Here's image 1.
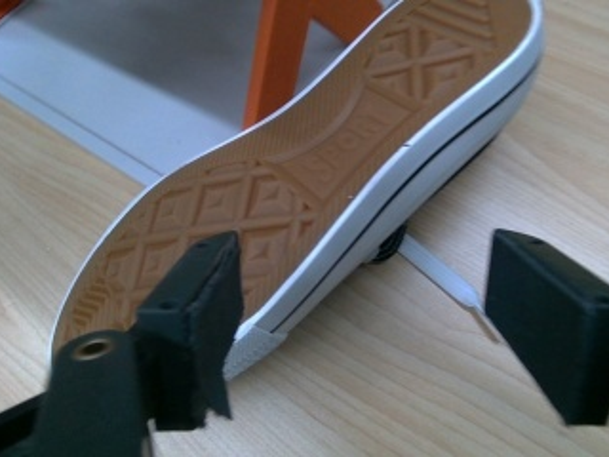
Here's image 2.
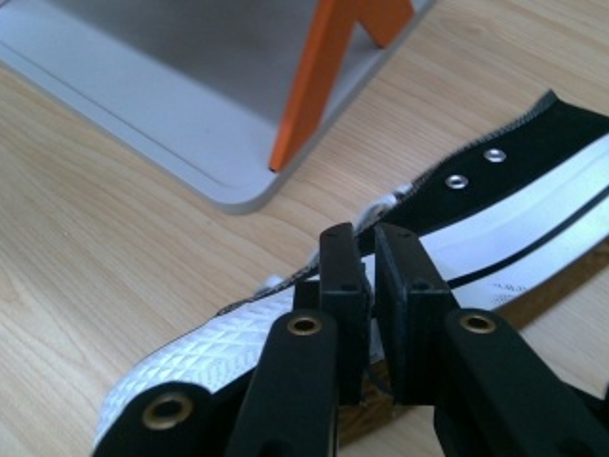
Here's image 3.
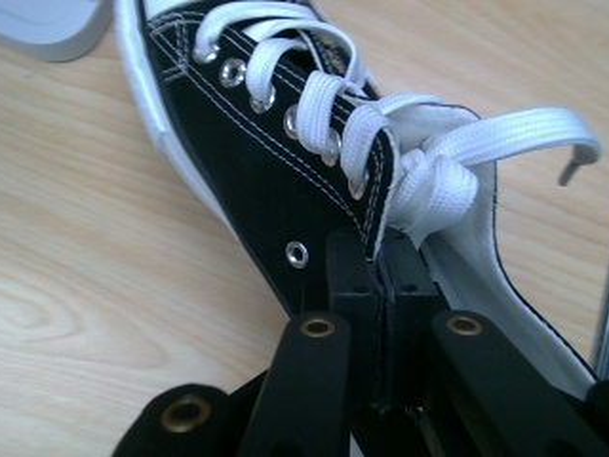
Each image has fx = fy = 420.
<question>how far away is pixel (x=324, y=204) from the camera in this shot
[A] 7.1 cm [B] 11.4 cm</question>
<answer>B</answer>
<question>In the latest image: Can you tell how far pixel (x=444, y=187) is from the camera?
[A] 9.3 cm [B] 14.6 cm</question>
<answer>A</answer>
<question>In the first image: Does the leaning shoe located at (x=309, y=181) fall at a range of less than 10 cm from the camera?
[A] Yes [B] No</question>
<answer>B</answer>
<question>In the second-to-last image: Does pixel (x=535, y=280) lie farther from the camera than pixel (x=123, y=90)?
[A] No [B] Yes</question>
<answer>A</answer>
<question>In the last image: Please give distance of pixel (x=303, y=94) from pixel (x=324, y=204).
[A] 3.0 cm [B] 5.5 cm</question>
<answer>A</answer>
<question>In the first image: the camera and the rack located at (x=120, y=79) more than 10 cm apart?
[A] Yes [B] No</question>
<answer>A</answer>
